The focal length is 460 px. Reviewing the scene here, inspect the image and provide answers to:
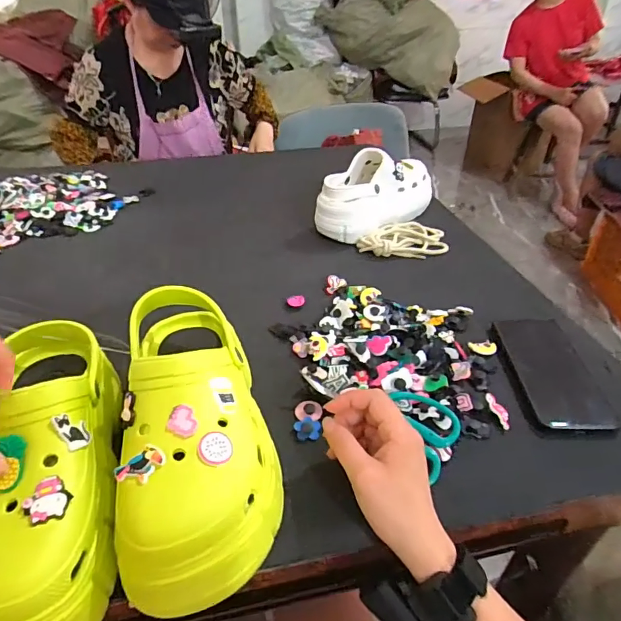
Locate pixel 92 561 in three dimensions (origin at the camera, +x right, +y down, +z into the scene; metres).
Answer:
(-0.138, 0.159, 0.289)

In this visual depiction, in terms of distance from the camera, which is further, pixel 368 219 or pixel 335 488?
pixel 368 219

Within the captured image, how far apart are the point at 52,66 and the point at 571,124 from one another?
2629 millimetres

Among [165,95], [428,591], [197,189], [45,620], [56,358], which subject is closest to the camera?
[45,620]

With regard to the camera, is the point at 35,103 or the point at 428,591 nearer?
the point at 428,591

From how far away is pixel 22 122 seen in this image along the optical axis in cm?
233.6

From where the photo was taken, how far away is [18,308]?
611 mm

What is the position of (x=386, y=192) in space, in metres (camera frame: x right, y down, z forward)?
(0.124, -0.193, 0.744)

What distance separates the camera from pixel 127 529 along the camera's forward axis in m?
0.28

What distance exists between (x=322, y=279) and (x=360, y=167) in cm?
24.7

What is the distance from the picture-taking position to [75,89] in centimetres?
115.6

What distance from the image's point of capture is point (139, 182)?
960 millimetres

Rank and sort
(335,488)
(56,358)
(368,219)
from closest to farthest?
(335,488)
(56,358)
(368,219)

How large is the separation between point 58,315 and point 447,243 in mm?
578

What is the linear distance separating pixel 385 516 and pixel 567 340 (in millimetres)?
312

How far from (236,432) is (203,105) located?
3.714ft

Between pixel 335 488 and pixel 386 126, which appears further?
pixel 386 126

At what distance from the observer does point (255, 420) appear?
36.7 centimetres

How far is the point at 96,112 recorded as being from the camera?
1196 millimetres

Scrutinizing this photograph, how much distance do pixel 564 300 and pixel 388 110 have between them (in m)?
1.10

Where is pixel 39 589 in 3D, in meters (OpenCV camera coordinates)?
(-0.154, 0.159, 0.260)

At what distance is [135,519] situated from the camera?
0.921 ft

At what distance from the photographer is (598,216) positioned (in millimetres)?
2076
